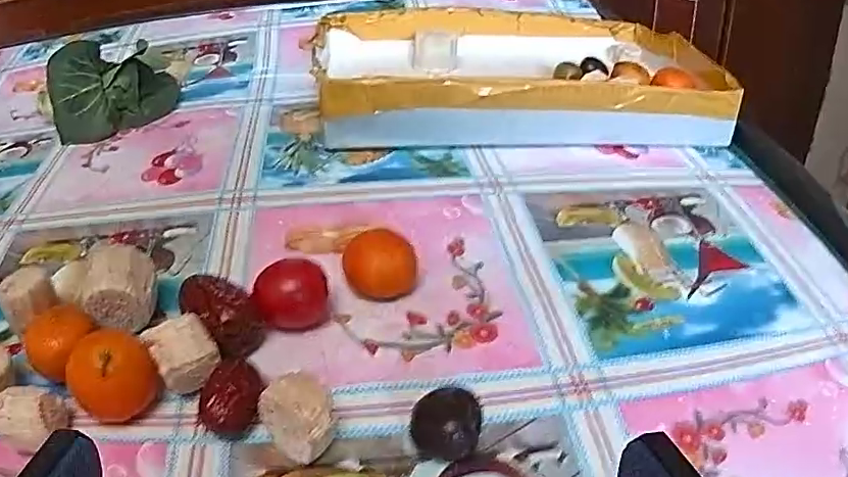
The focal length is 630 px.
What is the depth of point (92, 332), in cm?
22.4
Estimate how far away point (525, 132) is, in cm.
37.8
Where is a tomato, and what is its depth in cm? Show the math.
Pixel: (292, 291)
Opposite edges: (253, 297), (328, 291)
Apparent size = √((328 - 253)² + (297 - 291)²) = 75 px
Physical size ≈ 3.1 cm
Distance from the camera = focal length × physical size / apparent size = 630 × 3.1 / 75 = 26.0 cm
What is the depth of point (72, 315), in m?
0.239
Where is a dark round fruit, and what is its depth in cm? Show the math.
Pixel: (445, 425)
Opposite edges: (446, 387), (446, 460)
Apparent size = 460 - 387 = 73 px
Physical size ≈ 2.5 cm
Distance from the camera = focal length × physical size / apparent size = 630 × 2.5 / 73 = 21.6 cm
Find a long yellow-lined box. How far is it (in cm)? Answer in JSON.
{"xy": [370, 107], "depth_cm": 36.4}
